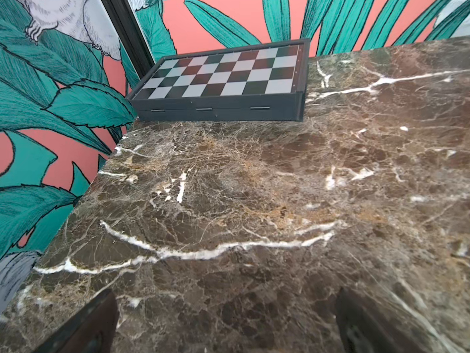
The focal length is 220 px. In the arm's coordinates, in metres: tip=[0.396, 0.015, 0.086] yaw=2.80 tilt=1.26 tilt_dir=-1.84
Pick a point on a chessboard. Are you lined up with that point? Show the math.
Chessboard: pixel (241, 83)
Going straight down, the gripper lands at: (248, 338)
Error right in the picture ≈ 0.016 m (measured parallel to the ground, though from here the point appears left of the landing spot)
Error up in the picture ≈ 0.240 m
Picture right, in the arm's axes = (cos(yaw), sin(yaw)) = (cos(2.80), sin(2.80)) = (-0.942, 0.335)
Picture up, in the arm's axes = (-sin(yaw), cos(yaw)) = (-0.335, -0.942)
Move = error right · picture right + error up · picture up = 0.016 · (-0.942, 0.335) + 0.240 · (-0.335, -0.942) = (-0.095, -0.221) m
New position = tip + move = (0.396, 0.015) + (-0.095, -0.221) = (0.301, -0.206) m
Length of the move = √((-0.095)² + (-0.221)²) = 0.241 m
Lined up (within 0.02 m)? 0.241 ≥ 0.02, so no
